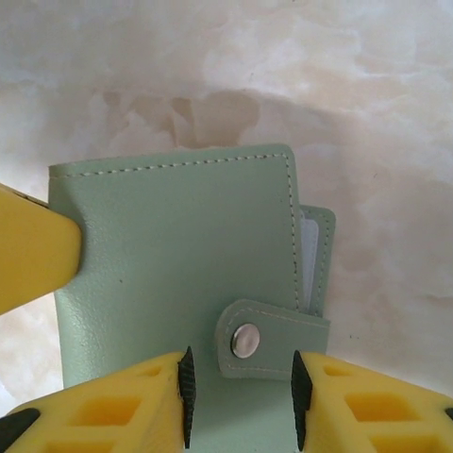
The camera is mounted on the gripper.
If you tore the picture into two strips with a vertical tear separating the sage-green wallet from the silver snap, which strip would the sage-green wallet be on, the left or right strip?
[A] left [B] right
[A] left

When the silver snap is spotted after the sage-green wallet during a straight side-to-side glance across the photo, toward which side, left or right, is the glance moving?
[A] right [B] left
[A] right

Measuring distance in pixels from the image's bottom edge, which of the silver snap or the sage-green wallet is closer?
[A] the sage-green wallet [B] the silver snap
[B] the silver snap

